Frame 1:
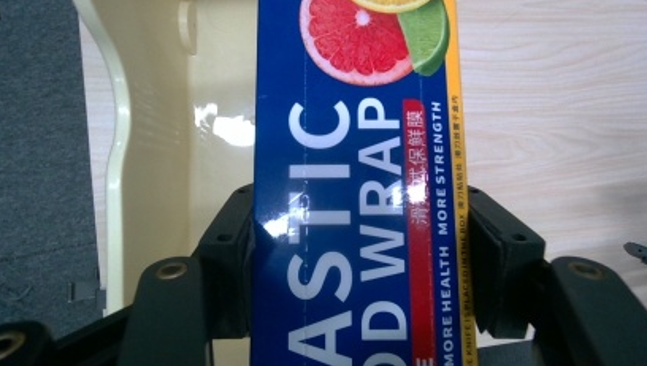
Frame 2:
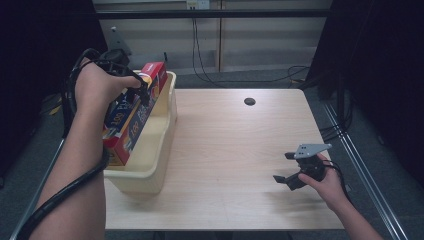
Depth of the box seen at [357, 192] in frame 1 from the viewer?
Around 8.4 cm.
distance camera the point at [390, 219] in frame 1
Around 8.4 cm.
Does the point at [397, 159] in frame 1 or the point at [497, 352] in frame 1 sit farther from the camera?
The point at [497, 352] in frame 1.
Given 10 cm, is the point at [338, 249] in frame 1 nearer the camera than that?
Yes.
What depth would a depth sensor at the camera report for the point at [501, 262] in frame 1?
Around 7.3 cm.
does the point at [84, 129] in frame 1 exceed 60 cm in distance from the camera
Yes.
